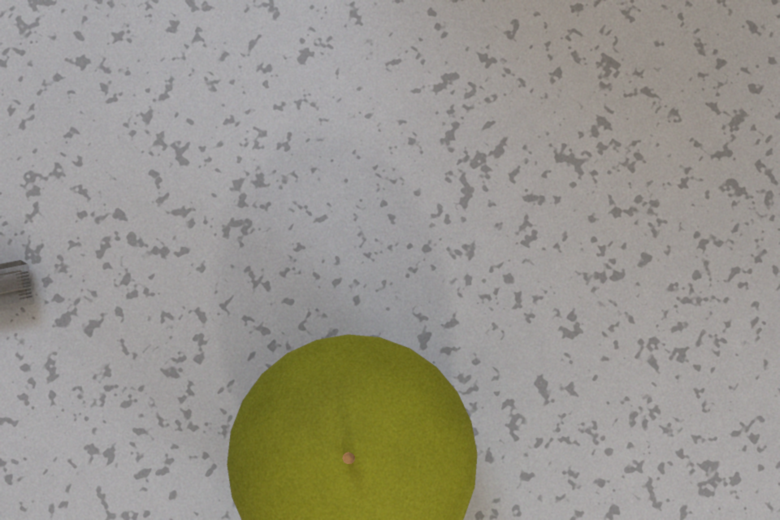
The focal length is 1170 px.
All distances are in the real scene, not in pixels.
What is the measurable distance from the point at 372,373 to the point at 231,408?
0.214 feet

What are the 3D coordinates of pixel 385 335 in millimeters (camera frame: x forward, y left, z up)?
(328, 1, -21)

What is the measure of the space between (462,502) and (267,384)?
5.5 cm

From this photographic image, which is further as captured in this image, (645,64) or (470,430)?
(645,64)

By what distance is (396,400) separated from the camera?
0.891 ft

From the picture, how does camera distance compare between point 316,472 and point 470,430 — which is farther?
point 470,430

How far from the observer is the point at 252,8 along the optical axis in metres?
0.344

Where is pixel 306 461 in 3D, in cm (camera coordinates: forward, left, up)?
(26.6, 1.9, -4.6)

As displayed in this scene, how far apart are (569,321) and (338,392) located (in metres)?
0.086

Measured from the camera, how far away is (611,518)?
31.9 cm

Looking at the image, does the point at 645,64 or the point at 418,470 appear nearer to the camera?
the point at 418,470

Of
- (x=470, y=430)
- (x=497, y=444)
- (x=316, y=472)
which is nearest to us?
(x=316, y=472)

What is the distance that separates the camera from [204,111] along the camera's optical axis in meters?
0.339

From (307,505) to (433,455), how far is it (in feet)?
0.102

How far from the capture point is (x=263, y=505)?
0.271m

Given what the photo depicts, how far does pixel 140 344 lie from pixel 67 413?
0.028m

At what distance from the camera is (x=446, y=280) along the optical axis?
33.1 cm

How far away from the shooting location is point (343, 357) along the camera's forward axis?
0.278 meters

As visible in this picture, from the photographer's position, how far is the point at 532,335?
328 mm

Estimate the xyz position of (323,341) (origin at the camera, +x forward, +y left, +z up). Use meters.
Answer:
(0.289, 0.016, -0.020)

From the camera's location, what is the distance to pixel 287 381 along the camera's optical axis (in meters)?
0.277

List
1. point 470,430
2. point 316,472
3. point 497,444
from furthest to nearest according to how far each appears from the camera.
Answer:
1. point 497,444
2. point 470,430
3. point 316,472
